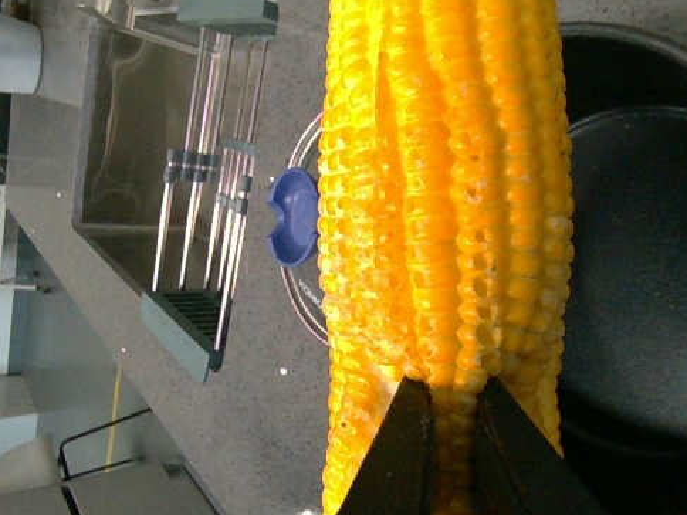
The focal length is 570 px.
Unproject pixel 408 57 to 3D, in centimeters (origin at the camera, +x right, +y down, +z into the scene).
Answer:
(1.1, -3.4, 9.4)

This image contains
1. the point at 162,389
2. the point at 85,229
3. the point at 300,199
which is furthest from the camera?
the point at 85,229

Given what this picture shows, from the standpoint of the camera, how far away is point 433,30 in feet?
0.305

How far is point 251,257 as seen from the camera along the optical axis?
47.9cm

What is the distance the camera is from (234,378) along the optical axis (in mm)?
504

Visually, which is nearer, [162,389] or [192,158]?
[192,158]

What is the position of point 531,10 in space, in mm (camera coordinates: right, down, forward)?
(33, -44, 96)

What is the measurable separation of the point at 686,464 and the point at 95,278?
2.741ft

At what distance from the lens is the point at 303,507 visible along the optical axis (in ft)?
1.374

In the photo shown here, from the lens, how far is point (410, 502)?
0.067 m

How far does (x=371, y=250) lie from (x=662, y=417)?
180 mm

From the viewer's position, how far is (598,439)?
0.765 feet

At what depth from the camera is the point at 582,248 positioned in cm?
23.8

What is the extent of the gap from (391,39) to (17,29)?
1271 millimetres

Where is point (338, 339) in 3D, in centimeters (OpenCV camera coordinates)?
(-0.1, 1.5, 10.3)

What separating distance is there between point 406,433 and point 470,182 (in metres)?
0.040

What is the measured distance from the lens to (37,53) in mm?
1138

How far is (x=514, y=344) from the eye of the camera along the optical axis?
0.092 meters

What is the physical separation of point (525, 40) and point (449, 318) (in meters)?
0.050

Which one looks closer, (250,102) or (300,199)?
(300,199)

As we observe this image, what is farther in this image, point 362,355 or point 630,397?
point 630,397

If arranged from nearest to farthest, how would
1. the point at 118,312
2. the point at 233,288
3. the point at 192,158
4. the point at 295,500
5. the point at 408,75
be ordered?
the point at 408,75 → the point at 295,500 → the point at 233,288 → the point at 192,158 → the point at 118,312

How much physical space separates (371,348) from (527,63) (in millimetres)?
56
